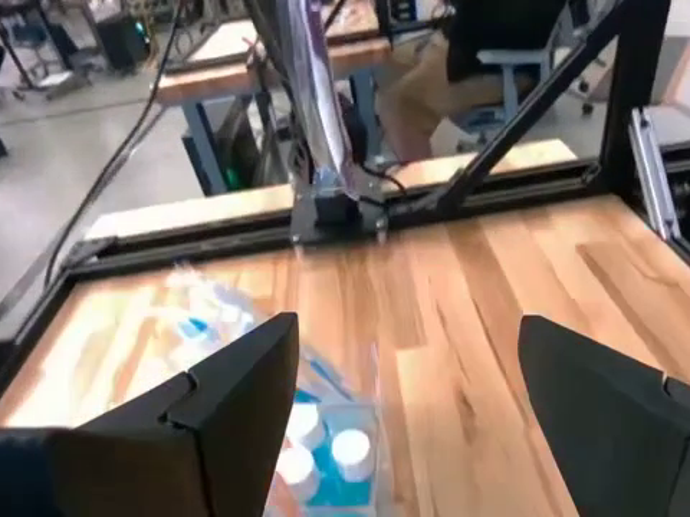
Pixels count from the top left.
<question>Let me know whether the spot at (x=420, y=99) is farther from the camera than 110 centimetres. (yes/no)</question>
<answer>yes</answer>
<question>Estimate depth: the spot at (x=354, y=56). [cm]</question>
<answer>154.4 centimetres</answer>
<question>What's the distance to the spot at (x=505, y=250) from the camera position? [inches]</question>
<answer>21.3 inches</answer>
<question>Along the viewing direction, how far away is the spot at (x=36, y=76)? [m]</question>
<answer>5.045 metres</answer>
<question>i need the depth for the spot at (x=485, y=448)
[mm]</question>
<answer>352 millimetres</answer>
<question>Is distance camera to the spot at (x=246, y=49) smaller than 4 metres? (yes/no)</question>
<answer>yes</answer>
